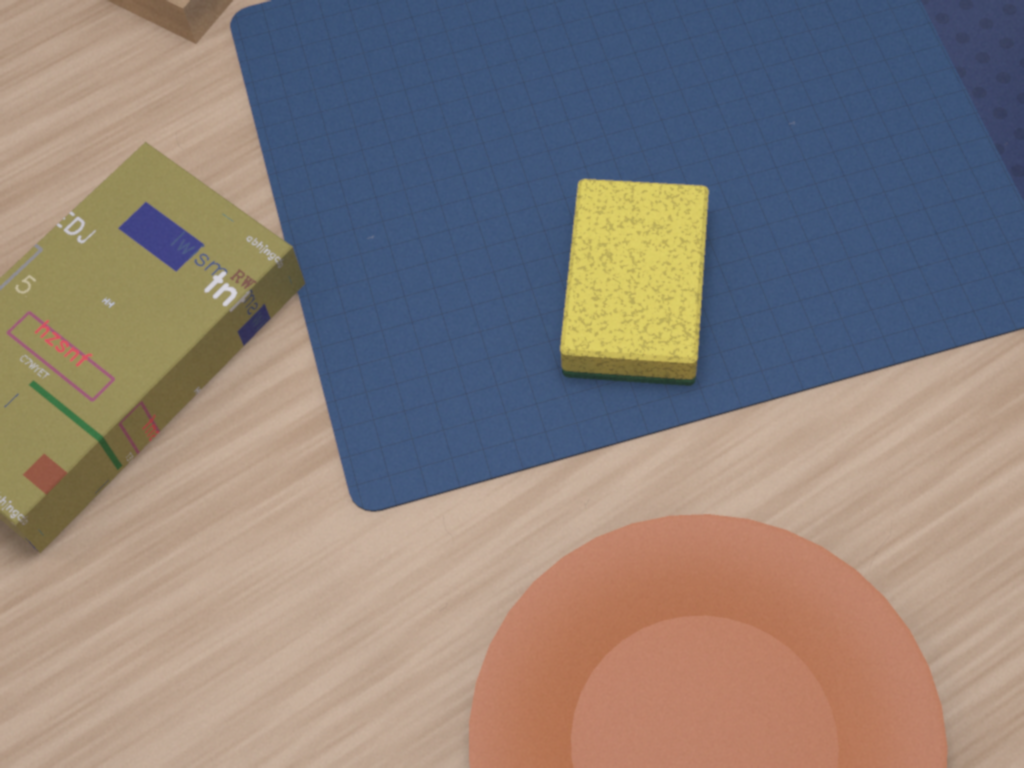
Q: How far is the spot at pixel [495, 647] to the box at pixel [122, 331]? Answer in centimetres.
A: 22.8 cm
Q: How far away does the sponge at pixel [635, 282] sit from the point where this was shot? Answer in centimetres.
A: 76.6 cm
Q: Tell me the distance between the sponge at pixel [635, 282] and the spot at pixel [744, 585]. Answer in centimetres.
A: 15.1 cm
